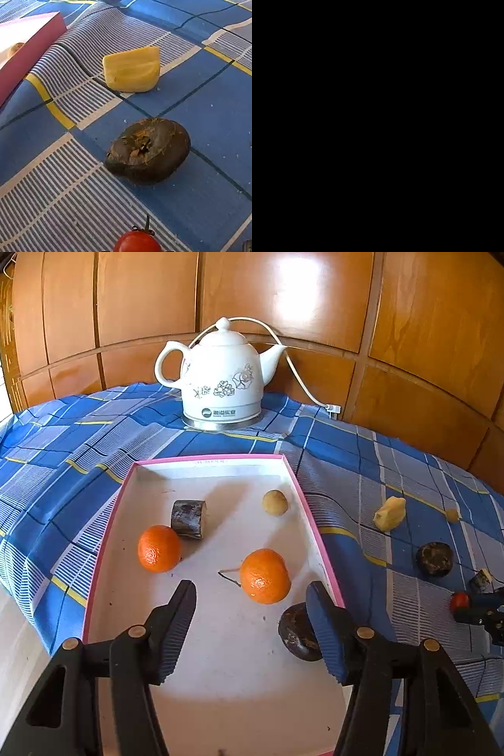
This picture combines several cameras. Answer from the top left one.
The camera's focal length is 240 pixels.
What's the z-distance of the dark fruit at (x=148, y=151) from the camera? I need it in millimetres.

128 millimetres or so.

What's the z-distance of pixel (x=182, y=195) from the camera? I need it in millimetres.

138 millimetres or so.

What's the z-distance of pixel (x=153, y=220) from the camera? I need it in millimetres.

131 millimetres or so.

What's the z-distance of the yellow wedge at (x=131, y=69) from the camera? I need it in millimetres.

184 millimetres or so.

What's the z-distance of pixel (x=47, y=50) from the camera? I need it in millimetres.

236 millimetres or so.

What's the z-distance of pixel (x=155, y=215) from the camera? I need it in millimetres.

132 millimetres or so.

